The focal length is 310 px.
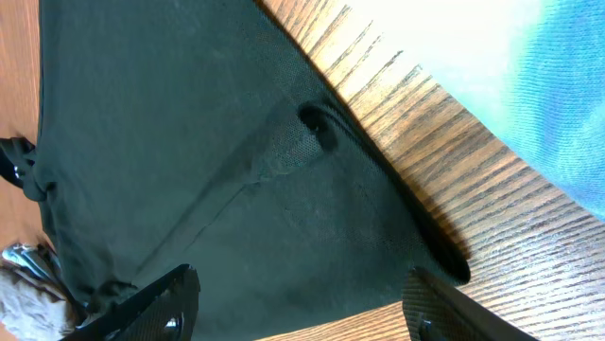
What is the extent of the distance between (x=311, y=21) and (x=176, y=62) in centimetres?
10.1

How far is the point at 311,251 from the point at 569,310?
0.118m

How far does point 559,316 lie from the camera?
0.119 m

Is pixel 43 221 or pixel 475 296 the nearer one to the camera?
pixel 475 296

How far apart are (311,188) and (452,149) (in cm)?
7.3

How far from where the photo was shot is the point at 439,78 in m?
0.101

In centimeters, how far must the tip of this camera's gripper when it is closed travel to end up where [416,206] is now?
6.8

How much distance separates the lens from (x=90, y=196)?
0.370 metres

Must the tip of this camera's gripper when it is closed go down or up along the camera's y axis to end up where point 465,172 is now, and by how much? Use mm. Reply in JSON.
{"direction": "up", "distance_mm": 33}

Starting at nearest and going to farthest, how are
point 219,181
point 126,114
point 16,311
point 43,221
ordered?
point 219,181 → point 126,114 → point 43,221 → point 16,311

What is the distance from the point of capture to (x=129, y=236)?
1.129 ft

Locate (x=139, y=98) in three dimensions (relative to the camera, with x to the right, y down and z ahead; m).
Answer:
(-0.120, -0.053, 0.227)

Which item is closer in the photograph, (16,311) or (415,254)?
(415,254)

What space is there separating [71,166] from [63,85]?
11.9 centimetres

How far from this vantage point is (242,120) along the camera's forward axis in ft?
0.575

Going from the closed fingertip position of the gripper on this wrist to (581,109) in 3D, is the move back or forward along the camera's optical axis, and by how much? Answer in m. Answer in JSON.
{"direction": "back", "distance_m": 0.022}

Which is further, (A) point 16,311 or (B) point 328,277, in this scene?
(A) point 16,311

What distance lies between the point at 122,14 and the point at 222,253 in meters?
0.183

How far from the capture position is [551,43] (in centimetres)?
7.2

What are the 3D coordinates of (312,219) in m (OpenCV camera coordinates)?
(0.007, 0.028, 0.173)

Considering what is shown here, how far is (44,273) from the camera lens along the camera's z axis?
0.594m

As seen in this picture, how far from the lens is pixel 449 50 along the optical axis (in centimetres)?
9.2

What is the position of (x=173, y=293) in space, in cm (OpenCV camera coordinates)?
(-3.2, 3.1, 7.7)

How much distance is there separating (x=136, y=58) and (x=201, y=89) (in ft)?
0.216

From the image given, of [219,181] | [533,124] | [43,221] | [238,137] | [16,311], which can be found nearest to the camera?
[533,124]

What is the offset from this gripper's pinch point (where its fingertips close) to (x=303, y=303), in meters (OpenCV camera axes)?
(0.003, 0.056, 0.113)

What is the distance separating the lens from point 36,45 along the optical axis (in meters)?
0.294
